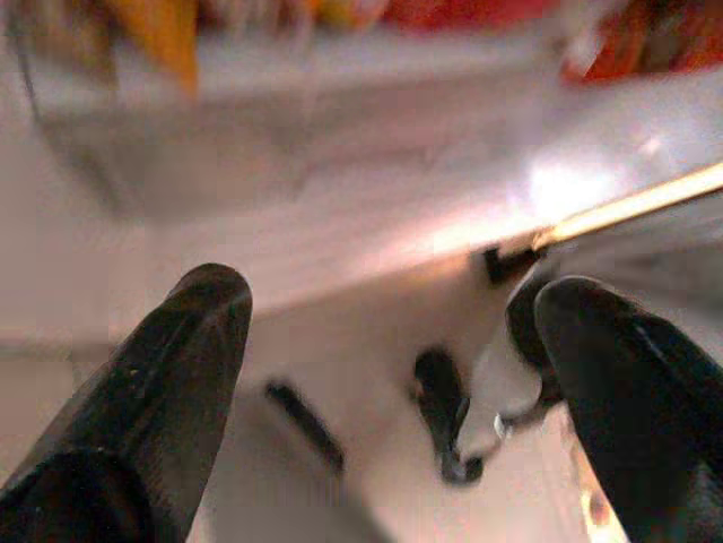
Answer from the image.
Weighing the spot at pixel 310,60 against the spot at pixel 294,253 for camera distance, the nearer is the spot at pixel 310,60.
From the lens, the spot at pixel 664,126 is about 20 in away.
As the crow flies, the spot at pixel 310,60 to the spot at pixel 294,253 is 11 in.
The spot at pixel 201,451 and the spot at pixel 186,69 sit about 8 in from each other.
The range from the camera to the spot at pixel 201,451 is 3 in.
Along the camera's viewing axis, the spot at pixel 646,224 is 22 in out.
